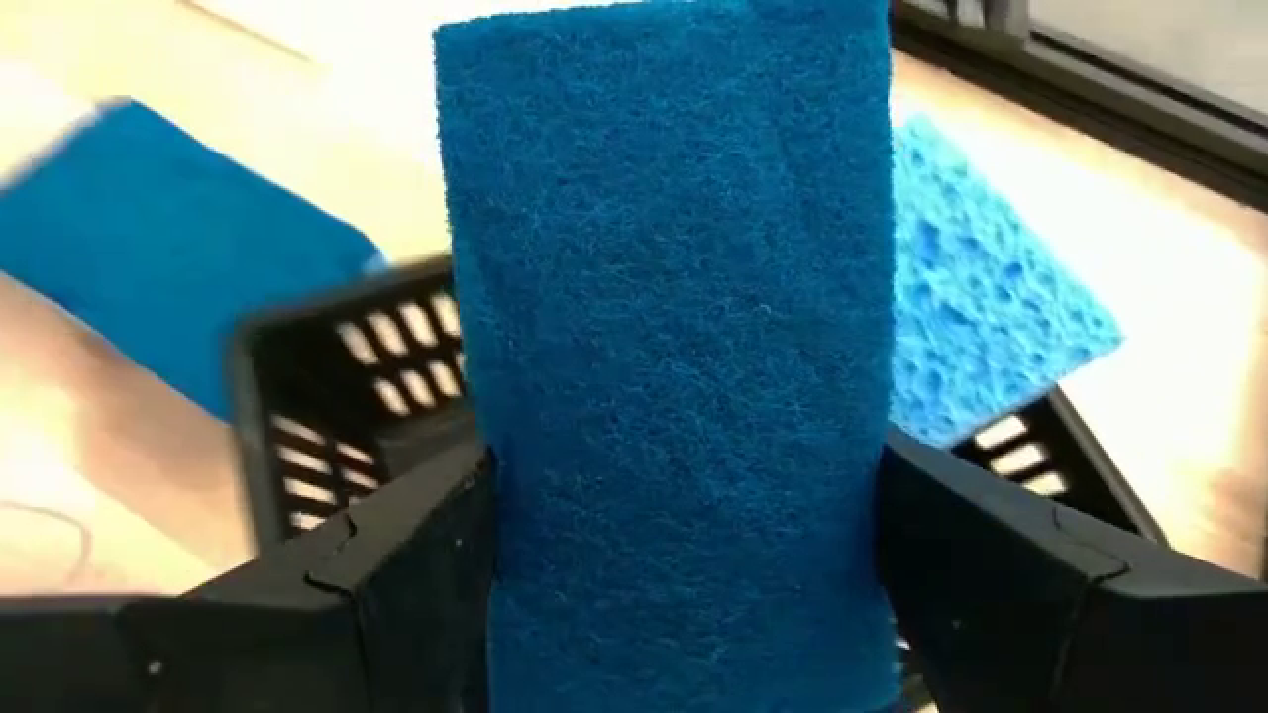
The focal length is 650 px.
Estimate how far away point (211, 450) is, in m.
0.17
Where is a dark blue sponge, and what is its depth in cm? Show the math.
Pixel: (676, 250)
Edge pixels: (467, 366), (889, 353)
Apparent size = sqrt((889 - 467)**2 + (366 - 353)**2) = 422 px
Real size ~ 5.6 cm
Distance from the camera = focal length * real size / apparent size = 650 * 5.6 / 422 = 8.6 cm
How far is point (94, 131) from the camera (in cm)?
19.4
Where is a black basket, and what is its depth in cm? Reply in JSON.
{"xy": [345, 363], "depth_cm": 15.4}
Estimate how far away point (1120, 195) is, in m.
0.23
